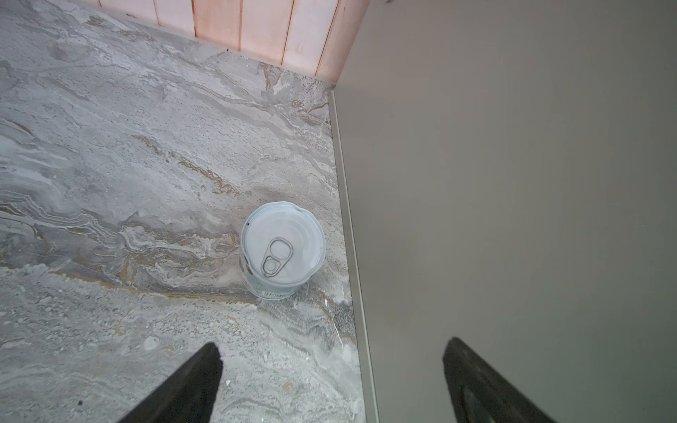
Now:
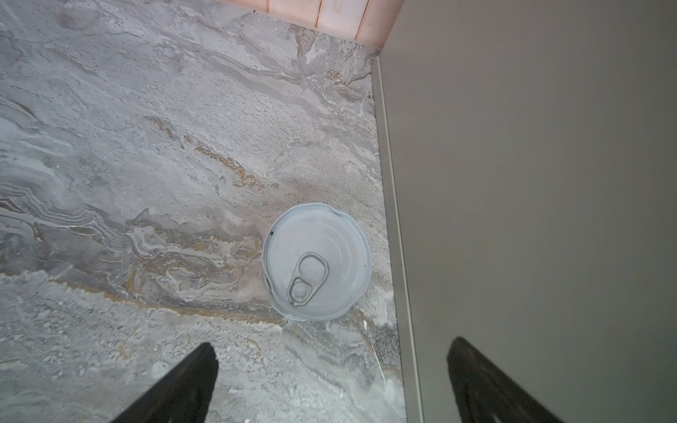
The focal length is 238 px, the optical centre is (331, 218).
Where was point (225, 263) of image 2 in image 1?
[207, 256]
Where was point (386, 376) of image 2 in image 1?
[344, 342]
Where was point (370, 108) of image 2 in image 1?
[328, 131]
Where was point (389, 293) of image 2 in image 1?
[345, 277]
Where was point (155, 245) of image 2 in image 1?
[145, 242]
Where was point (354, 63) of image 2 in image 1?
[314, 95]
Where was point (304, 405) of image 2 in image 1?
[276, 367]
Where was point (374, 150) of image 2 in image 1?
[332, 165]
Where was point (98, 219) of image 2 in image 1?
[93, 221]
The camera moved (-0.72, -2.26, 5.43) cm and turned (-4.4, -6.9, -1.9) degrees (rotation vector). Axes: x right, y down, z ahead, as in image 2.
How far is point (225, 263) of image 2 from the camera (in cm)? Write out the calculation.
In image 1: (207, 256)
Lens distortion: small
Without the rotation = (207, 256) rotated by (4.4, 6.9, 1.9) degrees = (241, 233)
Parallax in y = 233 - 263 = -30 px
Pixels from centre = 233 - 218 = 15 px
Depth = (focal length * move down - pixels from centre * move ahead) / parallax = (238 * (-2.26) - 15 * 5.43) / (-30) = (-537.88 - 81.45) / (-30) = -619.33 / (-30) = 20.6 cm
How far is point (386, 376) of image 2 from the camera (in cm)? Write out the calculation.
In image 1: (344, 342)
Lens distortion: small, but non-square pixels can throw off triangulation
Depth by eye ~ 20.4 cm
